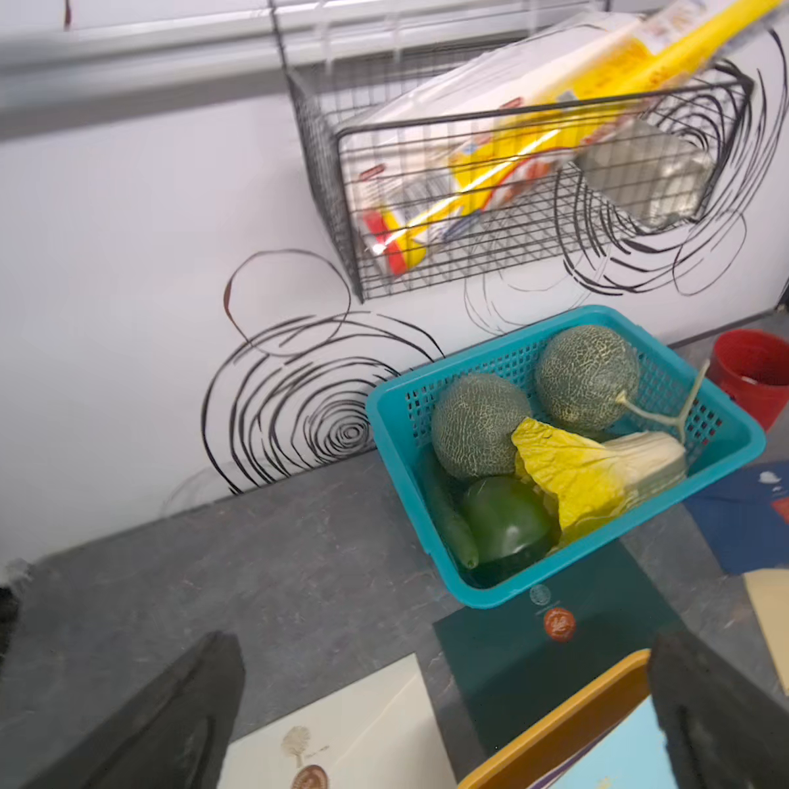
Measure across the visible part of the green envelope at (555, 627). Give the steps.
Physical span ≈ 21.4 cm
Opposite edges: (461, 690), (642, 570)
Apparent span = √((642 − 461)² + (690 − 570)²) = 217 px
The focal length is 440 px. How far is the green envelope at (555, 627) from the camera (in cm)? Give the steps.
Distance from the camera = focal length × physical span / apparent span = 440 × 21.4 / 217 = 43.4 cm
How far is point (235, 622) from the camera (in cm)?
44.8
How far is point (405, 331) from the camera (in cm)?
51.4
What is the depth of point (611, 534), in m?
0.388
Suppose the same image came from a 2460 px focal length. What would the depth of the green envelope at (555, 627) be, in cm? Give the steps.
Distance from the camera = focal length × physical span / apparent span = 2460 × 21.4 / 217 = 242.6 cm
